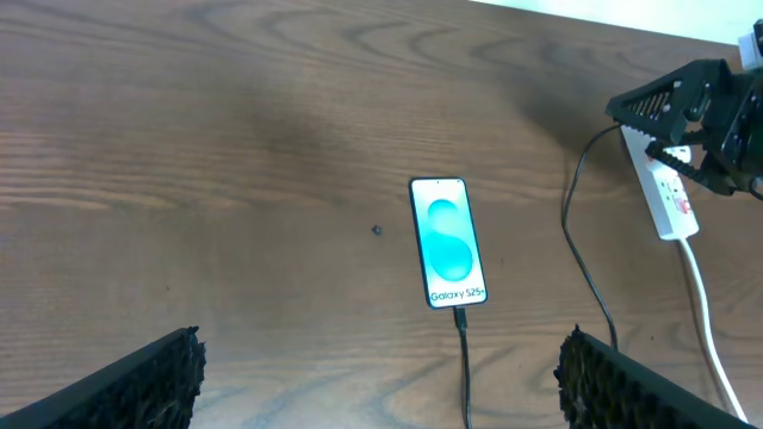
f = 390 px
### Which way is the phone, left or right of the gripper jaws?
Right.

### How far is the phone beyond where the jaws currently end, along the gripper axis? No need to be exact.
13 inches.

